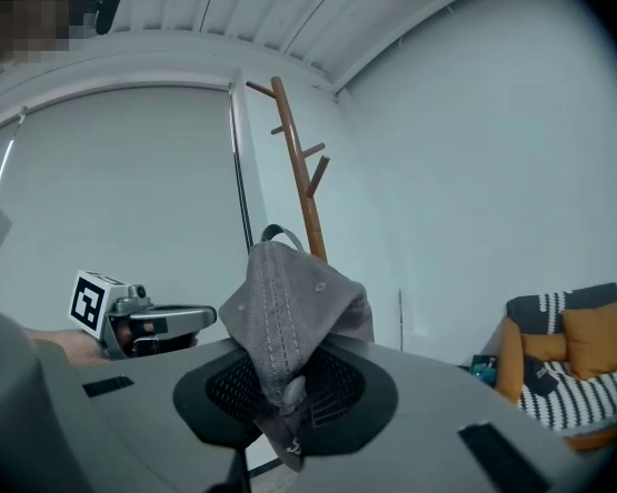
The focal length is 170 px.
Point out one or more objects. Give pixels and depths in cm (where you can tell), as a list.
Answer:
- cap (295, 304)
- coat rack (301, 181): 35.1 cm

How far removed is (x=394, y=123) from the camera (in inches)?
40.81

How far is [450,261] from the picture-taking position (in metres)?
0.92

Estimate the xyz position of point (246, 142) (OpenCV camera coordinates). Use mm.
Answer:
(-332, -569, 788)

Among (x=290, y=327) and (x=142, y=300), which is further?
(x=142, y=300)

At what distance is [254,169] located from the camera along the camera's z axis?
0.76 m

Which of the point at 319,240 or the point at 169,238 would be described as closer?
the point at 319,240

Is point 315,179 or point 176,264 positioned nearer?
point 315,179

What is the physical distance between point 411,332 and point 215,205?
64.36 inches

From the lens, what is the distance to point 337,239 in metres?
0.95

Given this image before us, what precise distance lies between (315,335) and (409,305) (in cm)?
138.7

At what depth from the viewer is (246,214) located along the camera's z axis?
87.7cm

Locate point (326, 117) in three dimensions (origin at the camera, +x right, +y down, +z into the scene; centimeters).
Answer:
(15.7, -102.5, 113.5)

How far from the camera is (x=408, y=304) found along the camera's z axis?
46.12 inches

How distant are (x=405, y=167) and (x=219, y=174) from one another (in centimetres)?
123.2

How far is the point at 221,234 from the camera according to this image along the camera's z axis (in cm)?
80.5

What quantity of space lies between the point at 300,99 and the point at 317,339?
1.48 meters

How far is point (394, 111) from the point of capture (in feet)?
3.30
